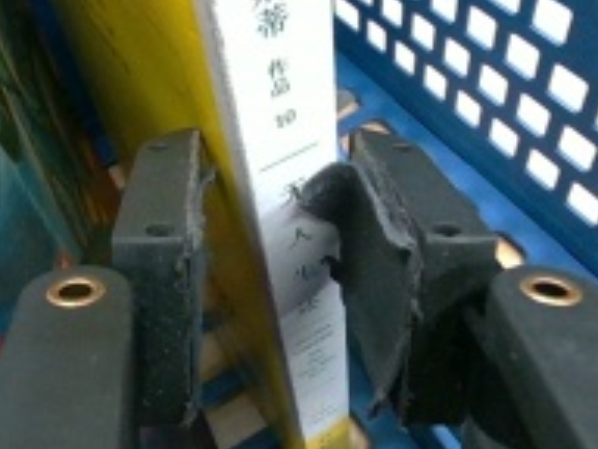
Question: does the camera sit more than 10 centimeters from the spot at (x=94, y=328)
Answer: No.

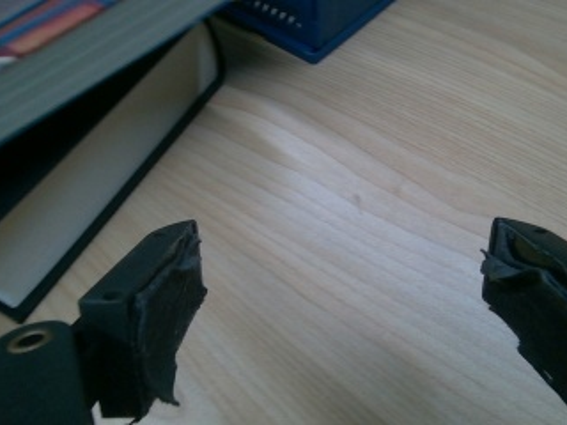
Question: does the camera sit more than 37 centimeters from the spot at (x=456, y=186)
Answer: No.

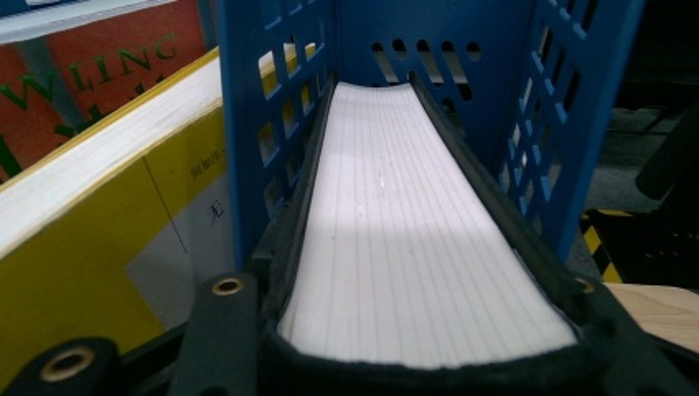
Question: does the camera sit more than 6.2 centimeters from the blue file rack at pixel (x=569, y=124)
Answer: Yes.

